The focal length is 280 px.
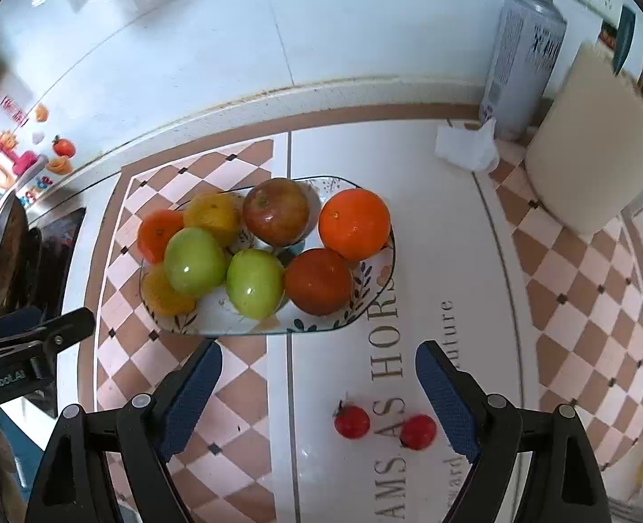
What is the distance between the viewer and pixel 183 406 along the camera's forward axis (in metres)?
0.073

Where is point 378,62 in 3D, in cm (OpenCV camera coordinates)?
(7.7, -26.5, 29.4)

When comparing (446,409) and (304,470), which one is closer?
(446,409)

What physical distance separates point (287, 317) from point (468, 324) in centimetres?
17.0

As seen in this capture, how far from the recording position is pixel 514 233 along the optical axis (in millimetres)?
254

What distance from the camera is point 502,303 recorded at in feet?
0.758

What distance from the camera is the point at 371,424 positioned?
21.1 centimetres

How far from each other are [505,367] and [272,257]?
0.797ft

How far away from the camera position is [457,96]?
12.81 inches

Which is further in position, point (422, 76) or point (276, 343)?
point (422, 76)

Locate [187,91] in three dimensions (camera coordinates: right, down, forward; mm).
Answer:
(-190, -245, 306)

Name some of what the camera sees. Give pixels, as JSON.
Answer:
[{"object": "grey can", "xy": [524, 54]}, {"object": "cream board", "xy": [597, 143]}]

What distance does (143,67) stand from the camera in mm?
245

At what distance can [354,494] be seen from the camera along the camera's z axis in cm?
18.6

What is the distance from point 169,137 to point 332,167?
0.277m

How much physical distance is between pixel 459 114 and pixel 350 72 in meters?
0.170

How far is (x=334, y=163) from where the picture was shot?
1.052 feet
